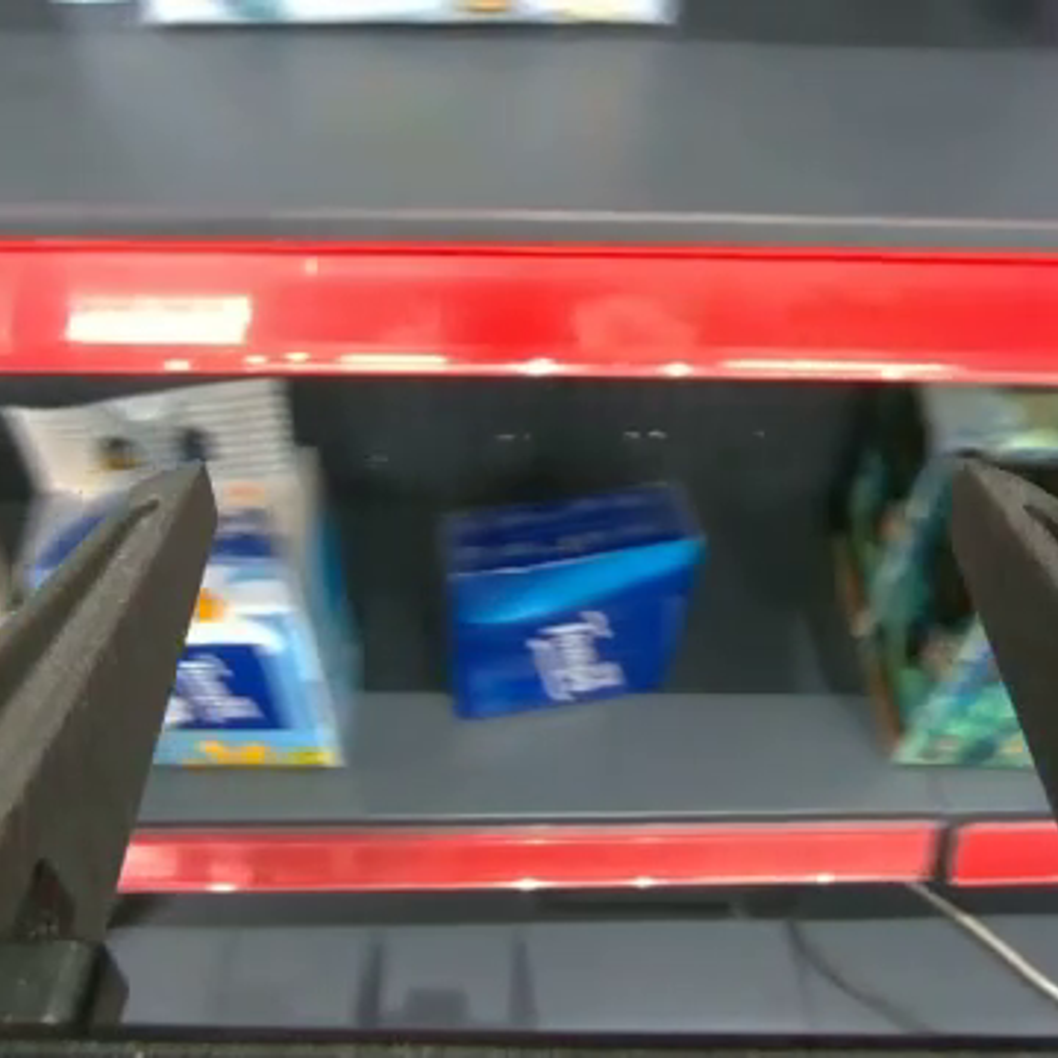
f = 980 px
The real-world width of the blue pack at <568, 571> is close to 0.146 m.
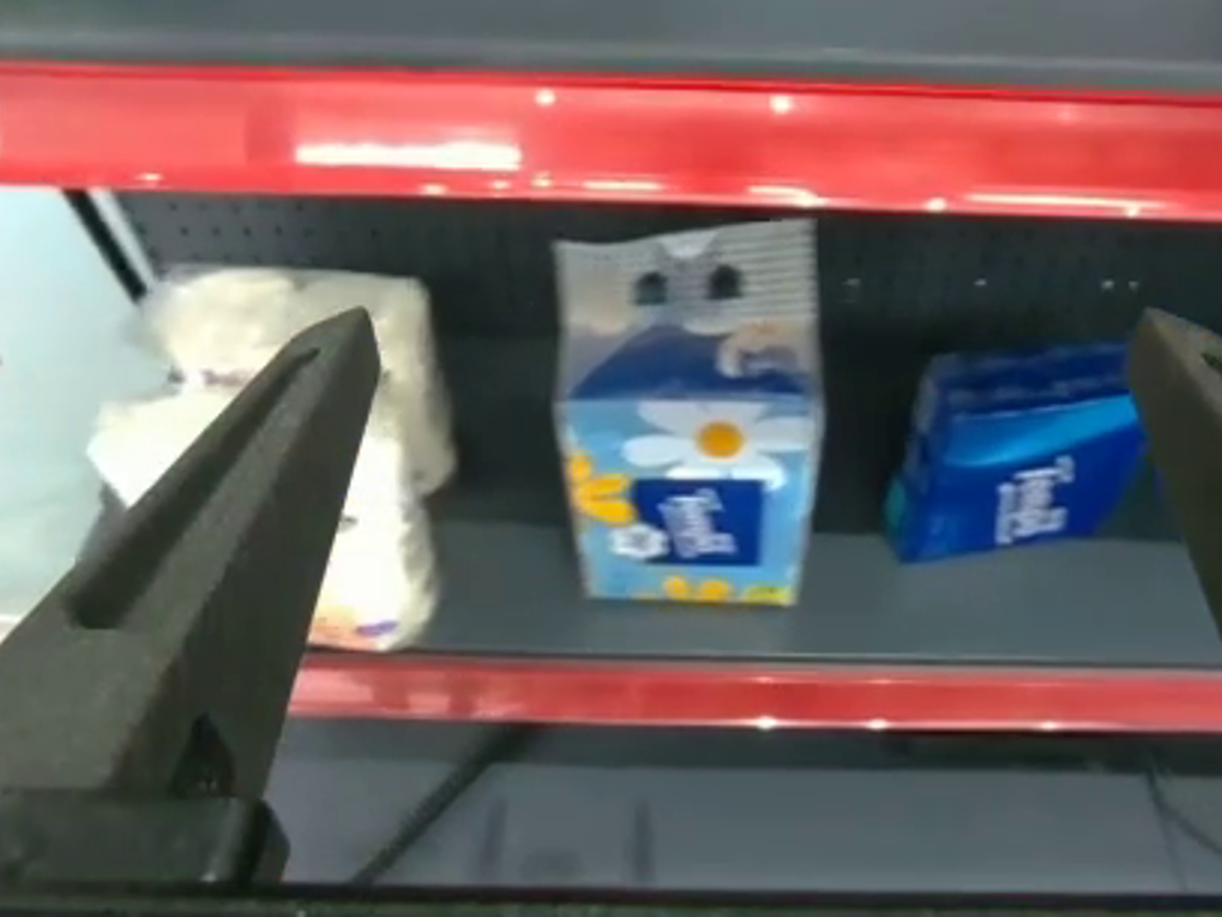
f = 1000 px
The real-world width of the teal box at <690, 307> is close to 0.135 m.
